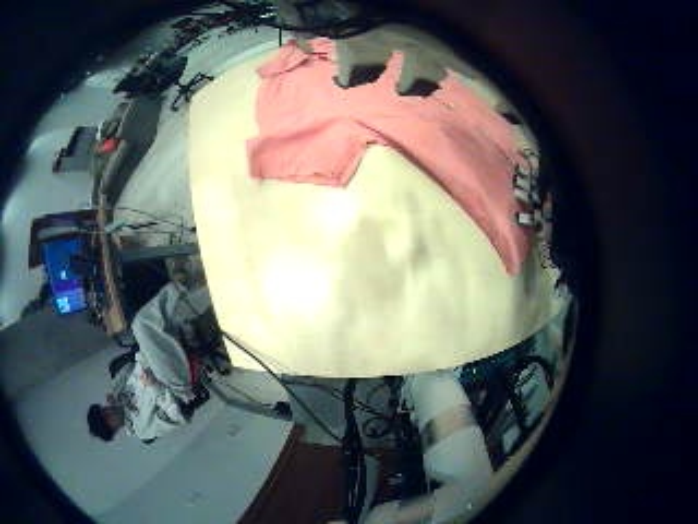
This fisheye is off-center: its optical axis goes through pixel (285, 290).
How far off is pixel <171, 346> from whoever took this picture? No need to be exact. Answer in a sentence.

In this image, the depth of pixel <171, 346> is roughly 75 centimeters.

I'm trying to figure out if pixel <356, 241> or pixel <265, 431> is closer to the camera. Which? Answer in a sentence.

In the comparison between pixel <356, 241> and pixel <265, 431>, the closer to the camera is pixel <356, 241>.

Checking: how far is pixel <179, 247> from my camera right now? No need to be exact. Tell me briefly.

Pixel <179, 247> appears at a camera distance of 96 centimeters.

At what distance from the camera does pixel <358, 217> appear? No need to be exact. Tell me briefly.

Looking through the camera, pixel <358, 217> is about 19 centimeters away.

